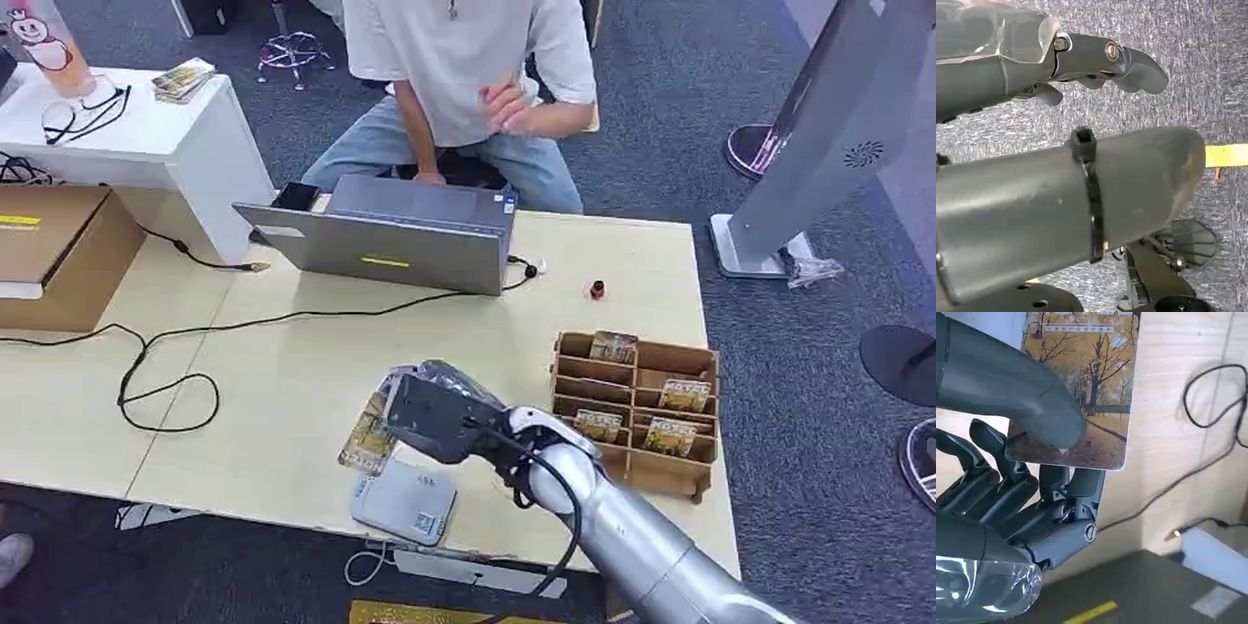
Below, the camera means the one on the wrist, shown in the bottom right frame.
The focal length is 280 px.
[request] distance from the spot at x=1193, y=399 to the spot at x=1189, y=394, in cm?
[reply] 1.2 cm
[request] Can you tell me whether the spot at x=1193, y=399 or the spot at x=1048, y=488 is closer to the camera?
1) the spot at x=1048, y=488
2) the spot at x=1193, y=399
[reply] 1) the spot at x=1048, y=488
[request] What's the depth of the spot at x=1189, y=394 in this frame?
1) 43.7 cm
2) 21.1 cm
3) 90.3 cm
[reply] 1) 43.7 cm
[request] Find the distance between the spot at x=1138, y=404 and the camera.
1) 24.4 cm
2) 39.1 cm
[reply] 2) 39.1 cm
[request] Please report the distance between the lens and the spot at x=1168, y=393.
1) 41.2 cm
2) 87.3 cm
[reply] 1) 41.2 cm
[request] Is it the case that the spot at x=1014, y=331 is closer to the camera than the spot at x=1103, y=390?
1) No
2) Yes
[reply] 1) No
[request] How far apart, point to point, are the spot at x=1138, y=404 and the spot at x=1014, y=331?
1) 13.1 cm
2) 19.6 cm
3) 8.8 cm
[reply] 2) 19.6 cm
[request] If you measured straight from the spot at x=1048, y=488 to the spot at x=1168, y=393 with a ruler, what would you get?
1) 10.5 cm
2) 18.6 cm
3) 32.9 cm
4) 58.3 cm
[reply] 3) 32.9 cm
